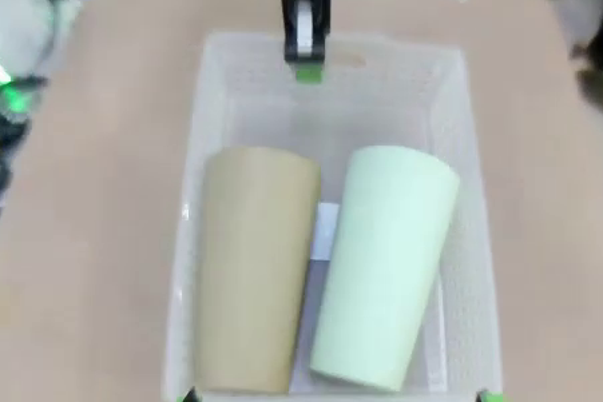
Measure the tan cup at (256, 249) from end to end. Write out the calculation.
Actual size ≈ 15.5 cm
Edges: (245, 390), (264, 149)
Size in the image = sqrt((264 - 245)^2 + (390 - 149)^2) = 242 px
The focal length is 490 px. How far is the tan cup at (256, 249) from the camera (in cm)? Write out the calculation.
Depth = focal length * actual size / size in the image = 490 * 15.5 / 242 = 31.4 cm
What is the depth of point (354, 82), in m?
0.41
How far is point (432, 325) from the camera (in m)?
0.38
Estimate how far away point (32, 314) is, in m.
0.35
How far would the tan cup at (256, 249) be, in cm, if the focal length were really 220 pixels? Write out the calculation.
Depth = focal length * actual size / size in the image = 220 * 15.5 / 242 = 14.1 cm
